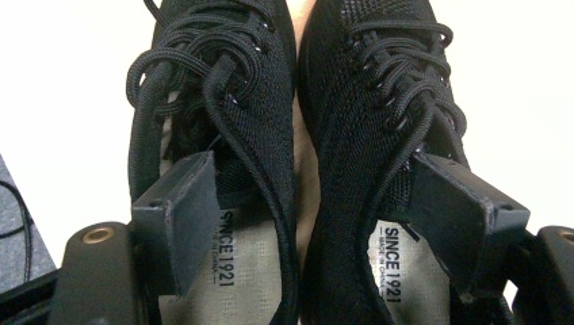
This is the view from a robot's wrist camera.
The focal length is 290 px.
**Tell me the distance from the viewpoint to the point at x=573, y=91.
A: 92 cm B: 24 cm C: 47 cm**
B

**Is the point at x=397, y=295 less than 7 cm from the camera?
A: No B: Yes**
A

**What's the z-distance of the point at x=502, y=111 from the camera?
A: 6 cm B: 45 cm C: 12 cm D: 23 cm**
D

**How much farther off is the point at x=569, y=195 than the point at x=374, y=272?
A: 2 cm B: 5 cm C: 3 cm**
B

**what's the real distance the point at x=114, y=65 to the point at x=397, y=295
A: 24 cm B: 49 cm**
A

